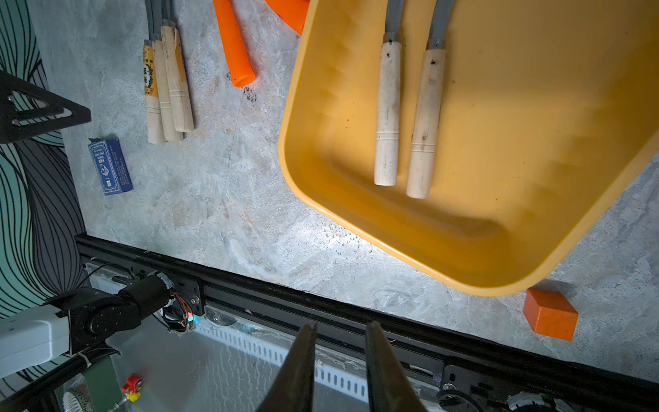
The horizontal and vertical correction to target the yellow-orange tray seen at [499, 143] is 15.5 cm right and 3.7 cm up.
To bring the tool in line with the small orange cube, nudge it right.
